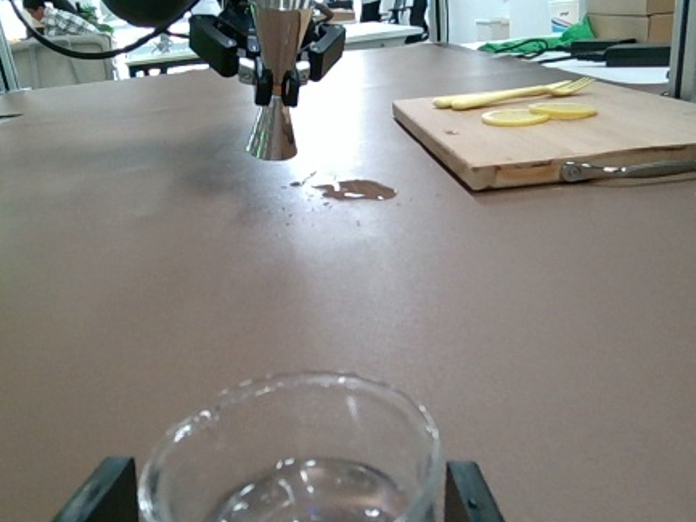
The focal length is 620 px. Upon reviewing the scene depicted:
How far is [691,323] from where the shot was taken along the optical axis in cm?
24.1

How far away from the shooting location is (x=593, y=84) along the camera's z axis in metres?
0.702

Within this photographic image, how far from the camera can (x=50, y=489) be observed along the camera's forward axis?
7.30 inches

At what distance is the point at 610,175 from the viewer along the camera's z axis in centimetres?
41.2

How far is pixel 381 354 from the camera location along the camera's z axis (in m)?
0.241

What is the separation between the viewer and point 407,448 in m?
0.178

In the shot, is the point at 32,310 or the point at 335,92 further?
the point at 335,92

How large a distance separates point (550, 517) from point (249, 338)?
142 millimetres

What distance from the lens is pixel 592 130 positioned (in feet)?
1.573

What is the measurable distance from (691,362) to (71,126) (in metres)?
0.911

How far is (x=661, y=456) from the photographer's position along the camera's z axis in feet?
0.576

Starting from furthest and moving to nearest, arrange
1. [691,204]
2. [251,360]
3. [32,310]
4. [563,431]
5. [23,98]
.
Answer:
1. [23,98]
2. [691,204]
3. [32,310]
4. [251,360]
5. [563,431]

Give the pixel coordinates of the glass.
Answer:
(291, 506)

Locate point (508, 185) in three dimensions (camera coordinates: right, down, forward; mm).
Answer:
(107, -51, 417)

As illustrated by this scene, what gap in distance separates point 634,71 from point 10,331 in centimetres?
93.9

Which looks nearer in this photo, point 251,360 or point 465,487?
point 465,487

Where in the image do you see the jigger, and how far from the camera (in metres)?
(275, 74), 0.444 metres

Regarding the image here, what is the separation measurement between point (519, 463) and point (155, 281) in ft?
0.715

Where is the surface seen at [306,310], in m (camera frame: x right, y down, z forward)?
(-0.019, 0.022, 0.281)
